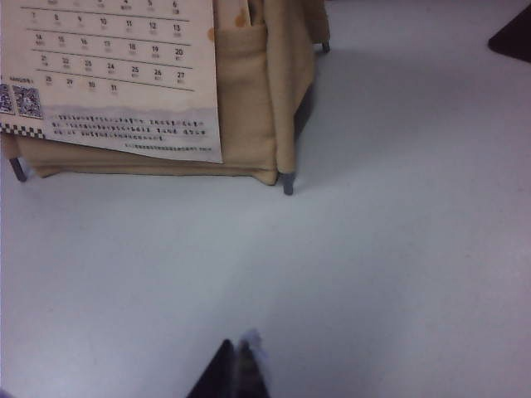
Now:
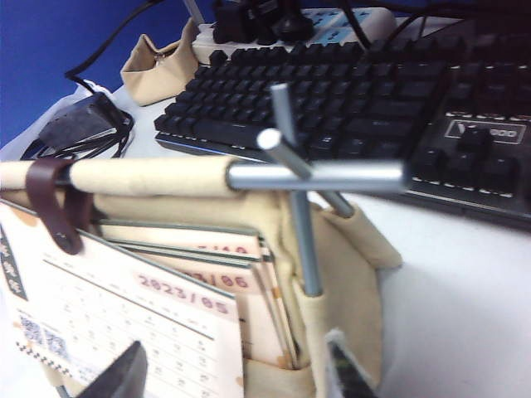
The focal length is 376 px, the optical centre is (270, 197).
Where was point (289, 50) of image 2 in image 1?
out of view
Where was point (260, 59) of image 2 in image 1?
out of view
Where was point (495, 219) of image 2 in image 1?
out of view
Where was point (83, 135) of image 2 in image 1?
out of view
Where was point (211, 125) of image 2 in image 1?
out of view
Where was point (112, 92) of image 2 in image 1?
out of view
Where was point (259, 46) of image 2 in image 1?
out of view
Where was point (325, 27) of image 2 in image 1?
out of view
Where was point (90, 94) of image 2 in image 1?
out of view
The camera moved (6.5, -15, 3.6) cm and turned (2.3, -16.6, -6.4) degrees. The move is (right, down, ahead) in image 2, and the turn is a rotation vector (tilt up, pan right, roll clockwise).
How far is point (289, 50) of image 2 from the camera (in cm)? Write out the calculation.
In image 1: out of view, so can't triangulate
Depth by eye ≈ 39.6 cm
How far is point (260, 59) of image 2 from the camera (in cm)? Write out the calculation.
In image 1: out of view, so can't triangulate
Depth by eye ≈ 39.0 cm
